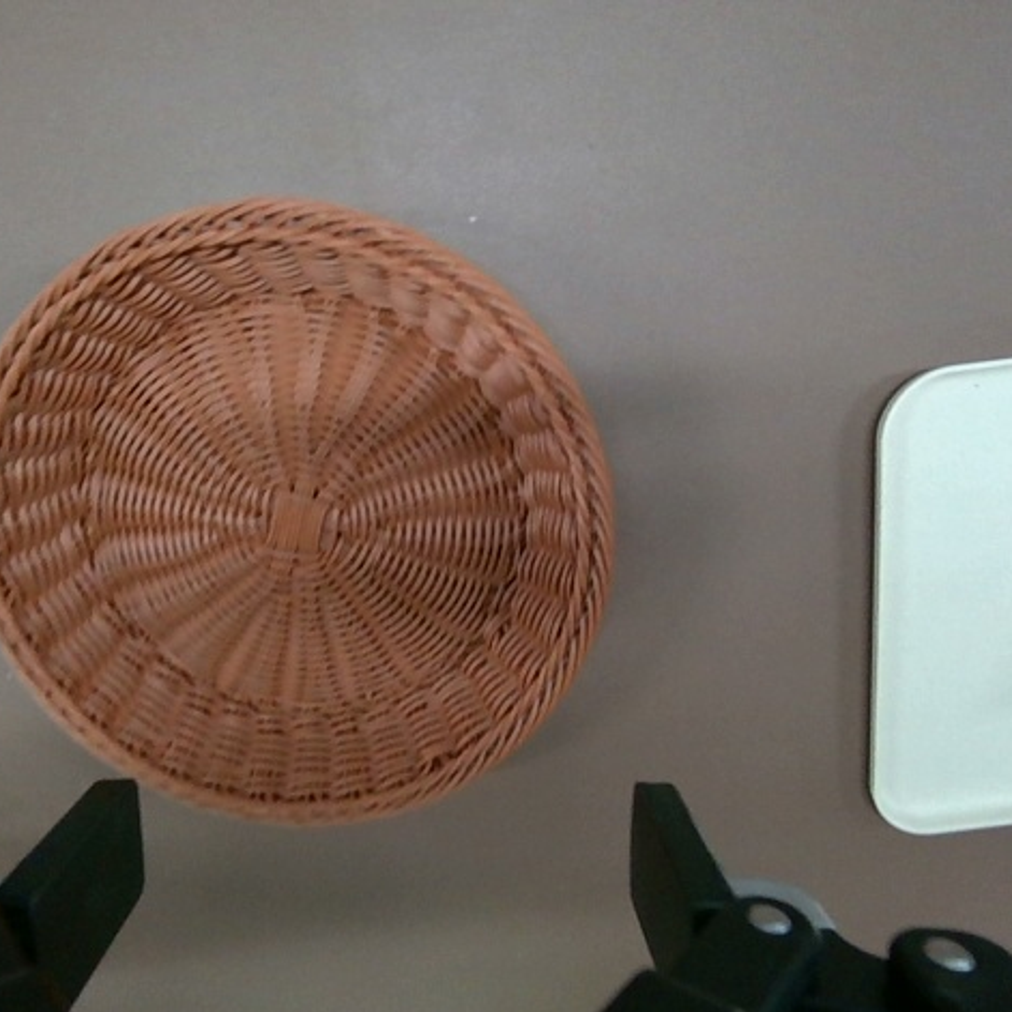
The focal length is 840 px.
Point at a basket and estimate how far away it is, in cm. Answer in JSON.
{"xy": [288, 656], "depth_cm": 43.8}
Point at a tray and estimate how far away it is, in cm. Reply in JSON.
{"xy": [1008, 581], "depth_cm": 43.7}
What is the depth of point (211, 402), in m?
0.398
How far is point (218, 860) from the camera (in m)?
0.490
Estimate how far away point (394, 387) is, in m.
0.395
